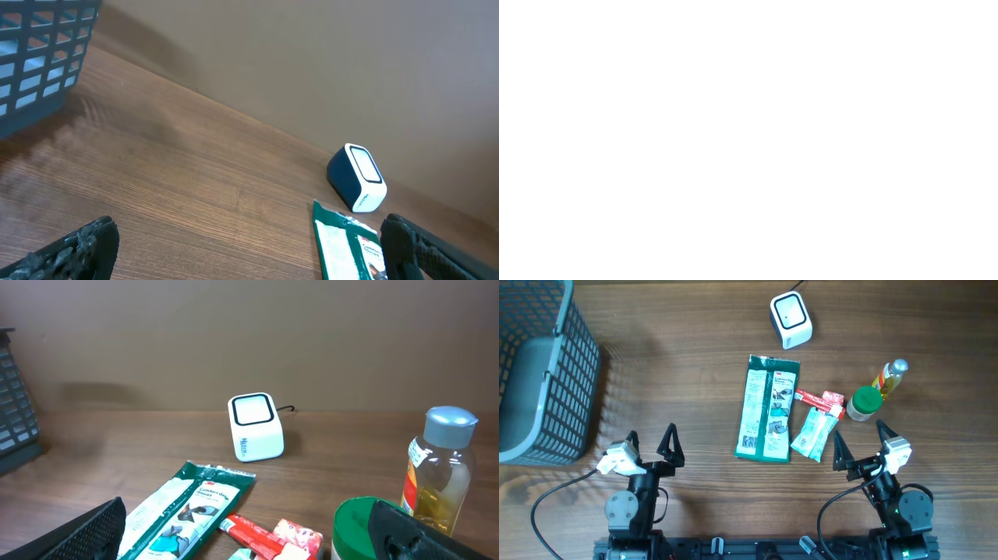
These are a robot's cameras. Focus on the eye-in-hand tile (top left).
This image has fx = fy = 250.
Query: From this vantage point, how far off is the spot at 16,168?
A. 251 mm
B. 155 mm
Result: A
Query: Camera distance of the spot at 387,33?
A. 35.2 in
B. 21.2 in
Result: B
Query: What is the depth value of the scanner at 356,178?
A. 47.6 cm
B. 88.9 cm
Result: A
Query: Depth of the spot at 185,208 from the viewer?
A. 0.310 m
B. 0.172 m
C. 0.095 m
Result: A
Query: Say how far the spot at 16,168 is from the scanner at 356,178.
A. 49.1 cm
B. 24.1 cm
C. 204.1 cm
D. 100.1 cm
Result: A
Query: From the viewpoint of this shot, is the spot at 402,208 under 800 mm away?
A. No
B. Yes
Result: B
